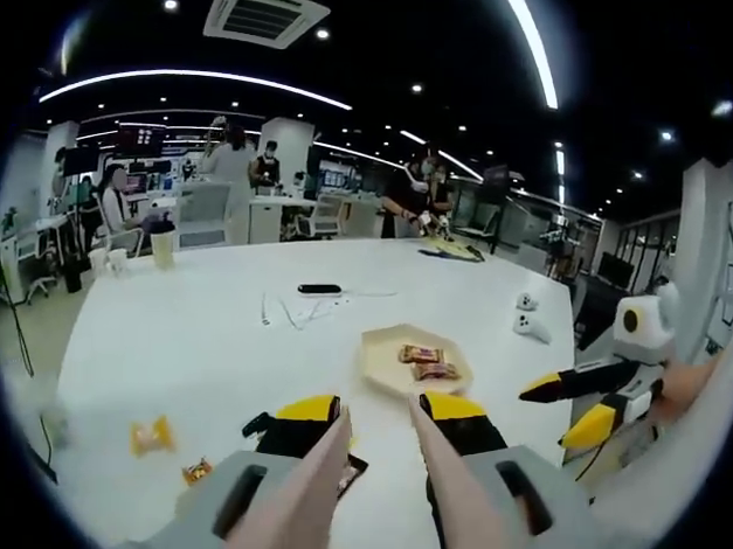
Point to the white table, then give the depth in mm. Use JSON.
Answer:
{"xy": [170, 344], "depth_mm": 332}

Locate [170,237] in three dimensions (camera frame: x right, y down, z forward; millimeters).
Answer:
(-579, -112, 553)

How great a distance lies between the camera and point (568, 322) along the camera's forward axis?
73.9 cm

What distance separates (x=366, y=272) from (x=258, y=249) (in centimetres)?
44.4

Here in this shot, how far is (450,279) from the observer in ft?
3.230

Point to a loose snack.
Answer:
[151, 435]

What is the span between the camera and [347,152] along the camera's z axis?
524.5cm

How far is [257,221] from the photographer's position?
102.31 inches

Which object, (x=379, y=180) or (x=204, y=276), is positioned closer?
(x=204, y=276)

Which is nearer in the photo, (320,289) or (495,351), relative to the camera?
(495,351)

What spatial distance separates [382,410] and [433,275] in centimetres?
74.5

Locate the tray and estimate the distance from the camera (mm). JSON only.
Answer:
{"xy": [387, 361], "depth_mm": 428}

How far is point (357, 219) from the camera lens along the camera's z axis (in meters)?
4.801

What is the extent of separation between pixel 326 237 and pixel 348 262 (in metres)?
2.372

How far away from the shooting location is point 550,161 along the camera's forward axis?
359.6 cm

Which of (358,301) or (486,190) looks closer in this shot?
(358,301)

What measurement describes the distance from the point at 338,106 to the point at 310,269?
13.449ft

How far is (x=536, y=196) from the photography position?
4435 millimetres

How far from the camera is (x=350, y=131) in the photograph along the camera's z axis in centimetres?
510.5

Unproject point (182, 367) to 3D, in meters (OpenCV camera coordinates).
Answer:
(-0.298, 0.147, 0.297)
